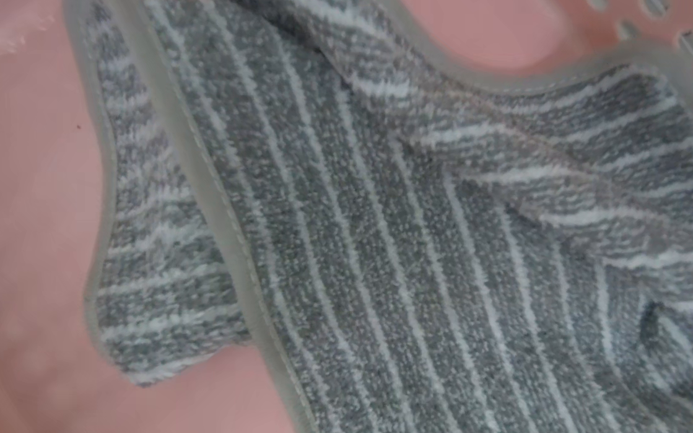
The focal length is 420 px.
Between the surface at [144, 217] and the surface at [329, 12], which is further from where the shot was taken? The surface at [144, 217].
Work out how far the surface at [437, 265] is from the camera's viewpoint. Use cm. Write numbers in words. Thirteen centimetres.
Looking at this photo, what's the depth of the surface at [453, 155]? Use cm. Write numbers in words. Eleven centimetres.
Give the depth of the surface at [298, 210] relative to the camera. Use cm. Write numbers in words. Thirteen centimetres.
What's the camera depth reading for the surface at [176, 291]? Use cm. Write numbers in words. Thirteen centimetres.
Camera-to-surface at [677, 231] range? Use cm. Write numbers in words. Eleven centimetres.
